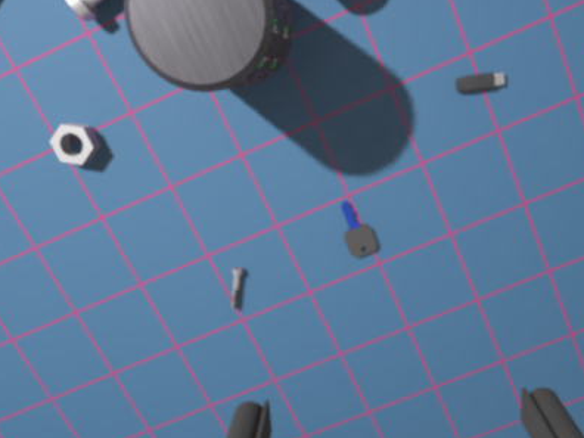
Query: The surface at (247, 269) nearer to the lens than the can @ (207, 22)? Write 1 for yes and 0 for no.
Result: 0
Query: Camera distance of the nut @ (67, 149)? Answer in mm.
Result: I'd estimate 411mm.
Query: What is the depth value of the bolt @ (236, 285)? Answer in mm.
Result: I'd estimate 427mm.
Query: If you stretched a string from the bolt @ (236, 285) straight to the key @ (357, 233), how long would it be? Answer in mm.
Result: About 100mm.
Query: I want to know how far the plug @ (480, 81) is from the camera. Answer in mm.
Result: Its depth is about 370mm.
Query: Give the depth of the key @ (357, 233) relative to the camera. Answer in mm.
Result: The camera is 410mm from the key @ (357, 233).
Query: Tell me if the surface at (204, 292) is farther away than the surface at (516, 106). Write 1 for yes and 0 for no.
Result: 1
